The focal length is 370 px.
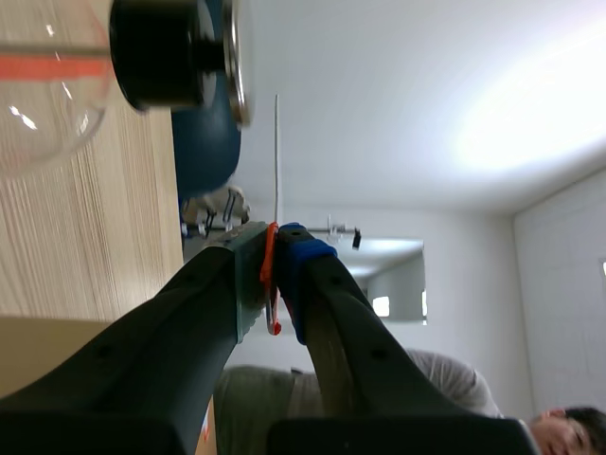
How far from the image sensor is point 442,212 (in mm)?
2577

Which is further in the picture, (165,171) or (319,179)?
(319,179)

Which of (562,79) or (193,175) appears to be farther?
(562,79)

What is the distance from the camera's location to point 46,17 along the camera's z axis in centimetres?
24.3

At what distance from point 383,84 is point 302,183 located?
0.950 m

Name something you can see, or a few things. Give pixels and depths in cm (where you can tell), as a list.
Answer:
- paddle (276, 156)
- cap (236, 57): 11.0 cm
- person (451, 378)

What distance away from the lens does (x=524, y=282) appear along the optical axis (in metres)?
2.408

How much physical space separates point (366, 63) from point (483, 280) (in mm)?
1824

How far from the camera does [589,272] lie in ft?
6.180

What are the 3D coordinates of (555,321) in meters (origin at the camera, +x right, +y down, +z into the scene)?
(1.421, 0.556, 2.106)

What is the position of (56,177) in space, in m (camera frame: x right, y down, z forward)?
(-0.177, -0.033, 0.257)

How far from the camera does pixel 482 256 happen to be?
250.5cm

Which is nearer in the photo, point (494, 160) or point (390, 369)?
point (390, 369)

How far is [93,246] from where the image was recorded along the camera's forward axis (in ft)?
1.010

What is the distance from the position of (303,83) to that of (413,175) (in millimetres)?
950

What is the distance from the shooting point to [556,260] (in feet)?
6.958

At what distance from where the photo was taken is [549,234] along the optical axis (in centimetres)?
218.5

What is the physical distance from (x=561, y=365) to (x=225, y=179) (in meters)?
2.284
